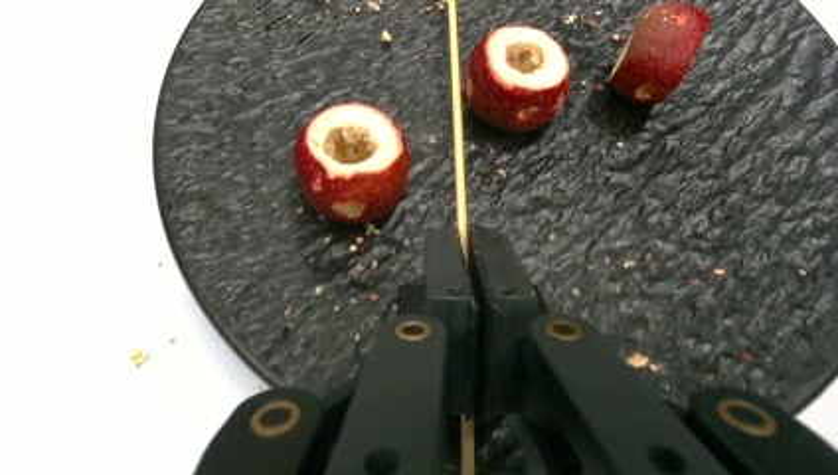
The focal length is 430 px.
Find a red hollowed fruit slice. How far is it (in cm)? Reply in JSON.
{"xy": [350, 149], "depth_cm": 11.3}
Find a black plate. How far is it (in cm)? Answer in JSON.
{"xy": [639, 198], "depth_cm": 12.7}
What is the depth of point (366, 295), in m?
0.109
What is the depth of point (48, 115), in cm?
14.6
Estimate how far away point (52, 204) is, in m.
0.133
